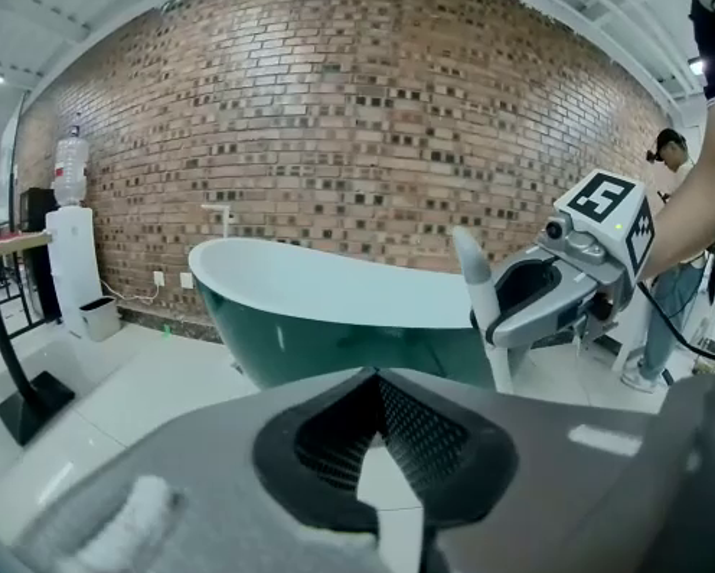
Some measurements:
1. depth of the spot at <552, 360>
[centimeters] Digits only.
110.4
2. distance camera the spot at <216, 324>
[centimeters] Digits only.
48.1
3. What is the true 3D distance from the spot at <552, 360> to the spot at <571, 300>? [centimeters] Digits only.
155.1
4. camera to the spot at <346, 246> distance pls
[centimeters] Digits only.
104.8
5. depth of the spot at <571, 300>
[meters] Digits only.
0.130
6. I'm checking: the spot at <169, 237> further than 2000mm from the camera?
no
